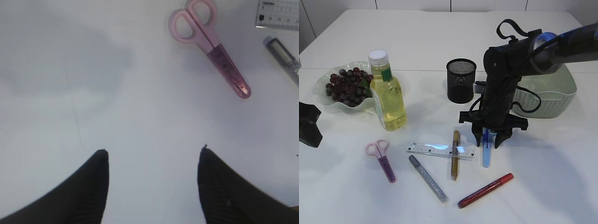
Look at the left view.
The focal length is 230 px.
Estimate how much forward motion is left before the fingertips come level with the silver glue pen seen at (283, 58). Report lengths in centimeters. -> 15.3 cm
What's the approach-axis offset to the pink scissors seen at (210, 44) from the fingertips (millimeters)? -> 152 mm
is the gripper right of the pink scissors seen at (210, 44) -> no
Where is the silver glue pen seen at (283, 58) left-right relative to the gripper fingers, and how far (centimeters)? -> 14.1 cm to the right
